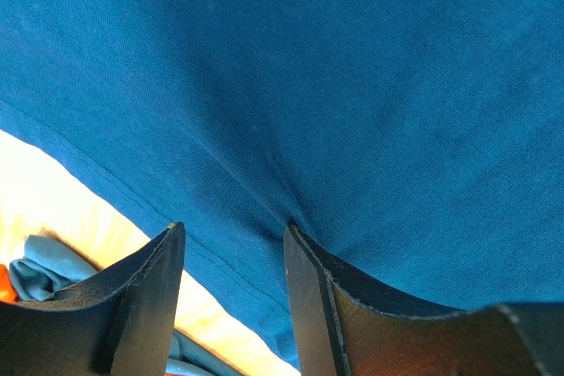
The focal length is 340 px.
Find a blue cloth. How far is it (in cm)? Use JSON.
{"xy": [51, 268], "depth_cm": 24.6}
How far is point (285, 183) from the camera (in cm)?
14.4
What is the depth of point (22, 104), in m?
0.185
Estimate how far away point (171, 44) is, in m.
0.126
